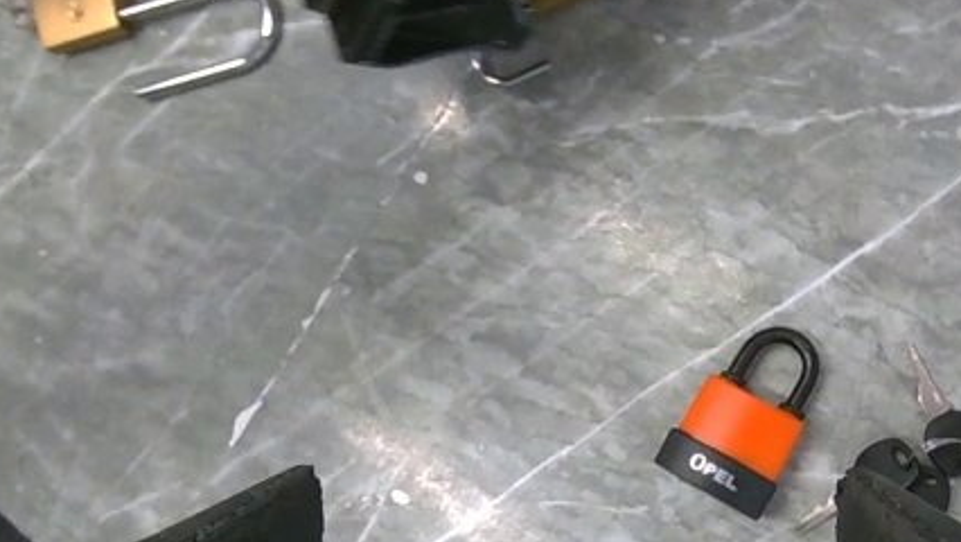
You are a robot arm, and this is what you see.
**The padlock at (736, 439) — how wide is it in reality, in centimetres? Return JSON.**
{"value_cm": 4.1}

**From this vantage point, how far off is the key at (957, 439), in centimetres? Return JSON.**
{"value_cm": 33.2}

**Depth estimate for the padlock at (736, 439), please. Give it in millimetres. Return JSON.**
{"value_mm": 335}

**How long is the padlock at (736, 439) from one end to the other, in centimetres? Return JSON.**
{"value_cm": 7.2}

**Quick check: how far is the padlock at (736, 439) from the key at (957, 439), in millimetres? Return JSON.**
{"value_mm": 83}

